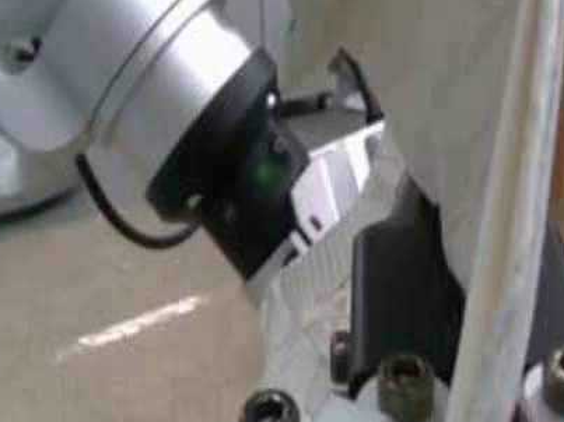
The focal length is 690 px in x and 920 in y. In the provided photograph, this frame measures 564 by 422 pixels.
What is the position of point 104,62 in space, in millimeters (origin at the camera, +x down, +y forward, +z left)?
(-43, 272, 66)

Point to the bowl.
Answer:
[449,28]

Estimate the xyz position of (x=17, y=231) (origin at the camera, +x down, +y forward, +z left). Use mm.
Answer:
(37, 1793, 638)

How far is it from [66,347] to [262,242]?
1011 mm

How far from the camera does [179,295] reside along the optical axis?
137.2cm

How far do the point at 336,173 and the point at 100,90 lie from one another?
99 millimetres

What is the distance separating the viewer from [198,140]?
0.913ft

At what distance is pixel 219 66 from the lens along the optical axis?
28.1cm

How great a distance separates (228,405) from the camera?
1.03m

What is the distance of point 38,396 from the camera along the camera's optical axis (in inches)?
43.19

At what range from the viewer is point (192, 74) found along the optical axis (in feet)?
0.91

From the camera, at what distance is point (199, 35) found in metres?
0.28

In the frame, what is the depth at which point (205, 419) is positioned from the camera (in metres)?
1.00
